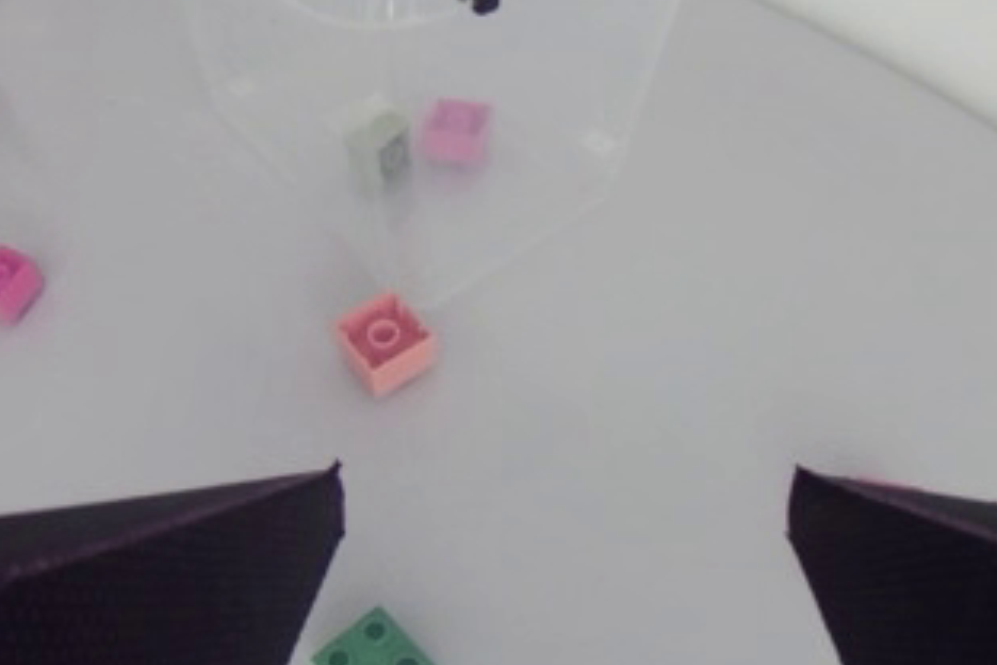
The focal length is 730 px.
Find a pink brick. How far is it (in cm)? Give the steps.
Position in the image: (381, 334)
Opposite edges: (352, 363), (421, 322)
Span in pixels = √((421 − 352)² + (363 − 322)²) = 80 px
Real span ≈ 3.4 cm
Distance from the camera = focal length × real span ÷ span in pixels = 730 × 3.4 ÷ 80 = 31.0 cm
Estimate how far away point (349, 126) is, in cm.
24.7
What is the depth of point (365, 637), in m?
0.213
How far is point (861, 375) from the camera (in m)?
0.330
